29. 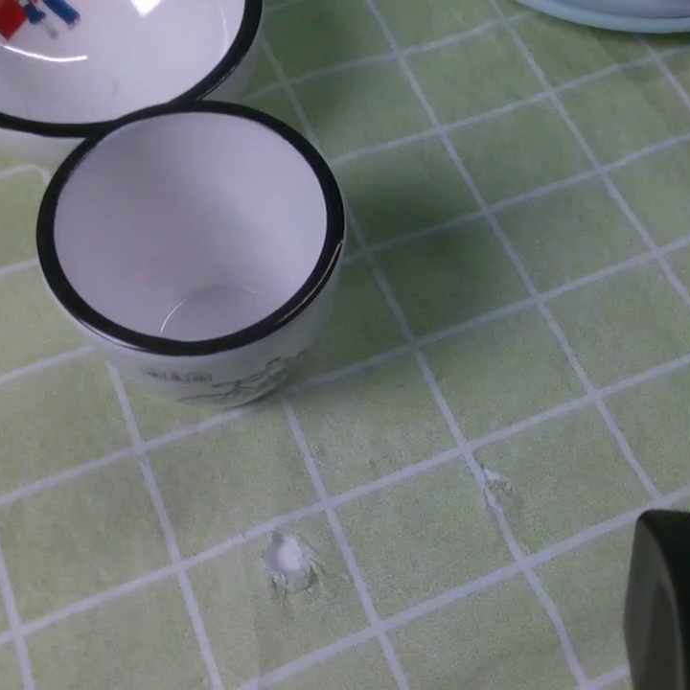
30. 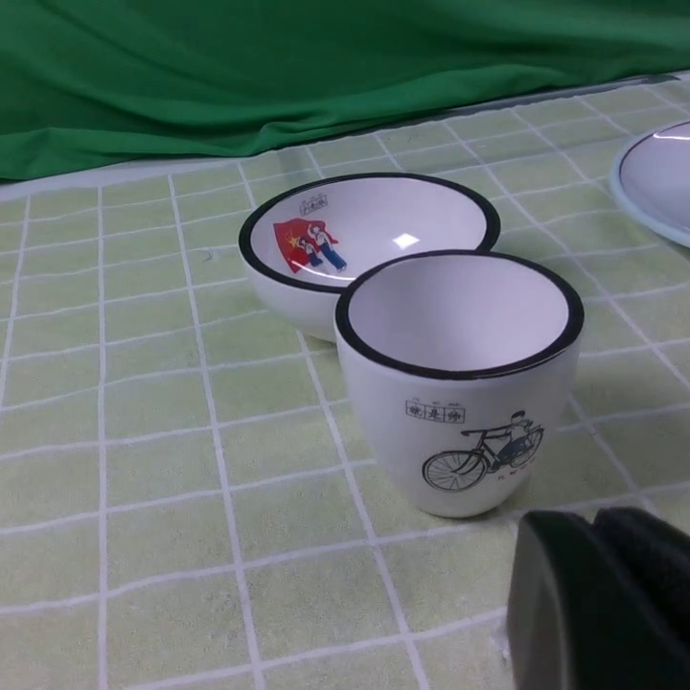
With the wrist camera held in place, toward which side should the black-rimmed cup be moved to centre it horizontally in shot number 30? left
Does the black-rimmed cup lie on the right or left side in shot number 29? left
